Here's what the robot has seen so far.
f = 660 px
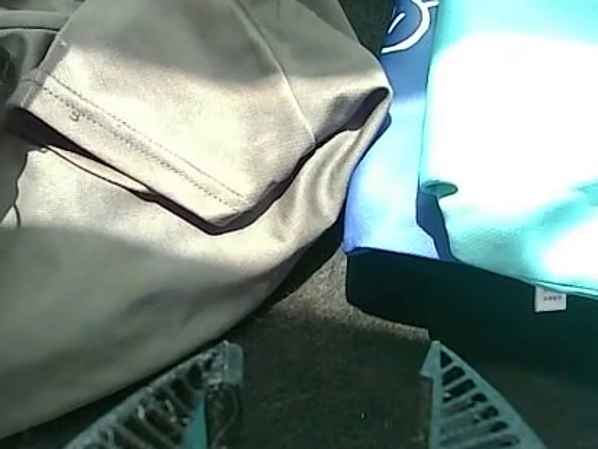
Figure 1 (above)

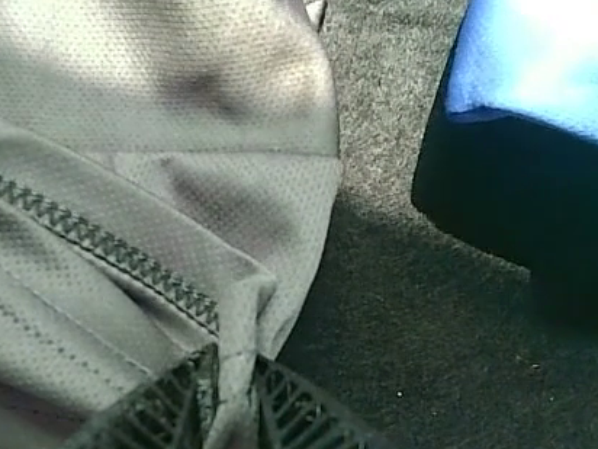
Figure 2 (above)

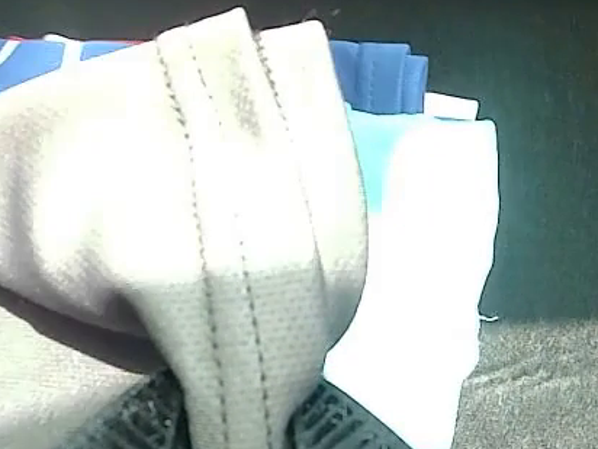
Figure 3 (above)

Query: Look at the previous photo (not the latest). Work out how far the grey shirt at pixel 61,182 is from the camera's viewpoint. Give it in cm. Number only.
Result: 14.6
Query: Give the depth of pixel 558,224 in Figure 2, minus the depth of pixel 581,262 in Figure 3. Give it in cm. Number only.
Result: -14.5
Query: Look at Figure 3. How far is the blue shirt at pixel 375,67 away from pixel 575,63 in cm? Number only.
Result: 17.1
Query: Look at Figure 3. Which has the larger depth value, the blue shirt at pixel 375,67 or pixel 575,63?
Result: pixel 575,63
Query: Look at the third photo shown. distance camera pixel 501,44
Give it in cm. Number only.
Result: 34.6
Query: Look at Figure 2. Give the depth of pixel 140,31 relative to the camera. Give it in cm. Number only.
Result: 15.2
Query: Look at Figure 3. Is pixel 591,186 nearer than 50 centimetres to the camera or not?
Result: yes
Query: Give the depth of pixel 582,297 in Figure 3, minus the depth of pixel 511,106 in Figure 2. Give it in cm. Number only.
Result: 19.9
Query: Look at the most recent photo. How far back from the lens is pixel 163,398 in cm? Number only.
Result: 10.9
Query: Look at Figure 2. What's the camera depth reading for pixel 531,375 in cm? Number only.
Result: 19.7
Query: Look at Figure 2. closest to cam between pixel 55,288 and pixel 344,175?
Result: pixel 55,288
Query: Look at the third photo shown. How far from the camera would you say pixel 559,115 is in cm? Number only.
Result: 34.9
